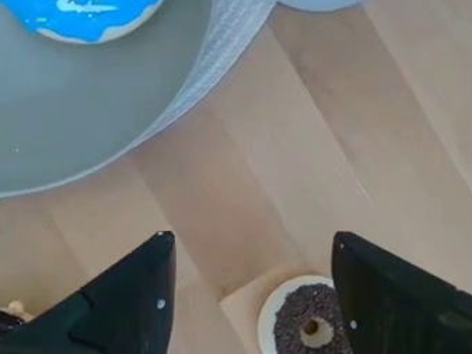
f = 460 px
| tool-frame planar TCP move to the dark mini at x=313, y=332 | 3.0 cm to the right, 8.0 cm down |
| fingertip plane to the dark mini at x=313, y=332 | 7.1 cm |
